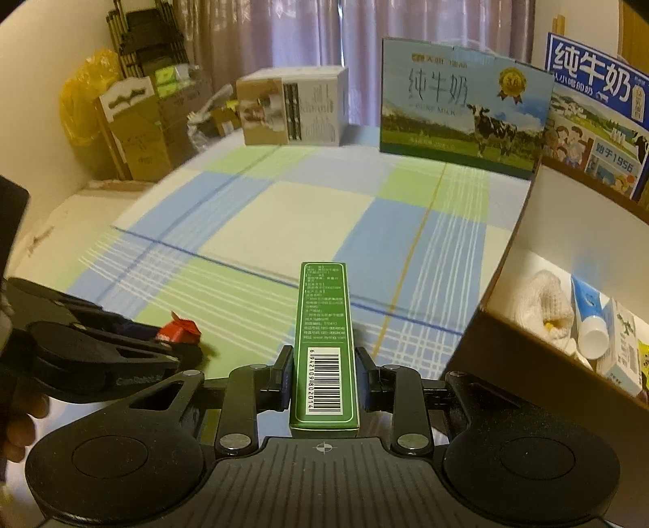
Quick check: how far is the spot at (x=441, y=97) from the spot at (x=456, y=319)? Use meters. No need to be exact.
0.34
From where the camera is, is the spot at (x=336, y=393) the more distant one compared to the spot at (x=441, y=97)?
no
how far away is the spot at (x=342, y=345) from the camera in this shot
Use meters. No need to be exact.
0.13
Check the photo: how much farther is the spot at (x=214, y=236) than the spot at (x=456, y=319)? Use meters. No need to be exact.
0.09
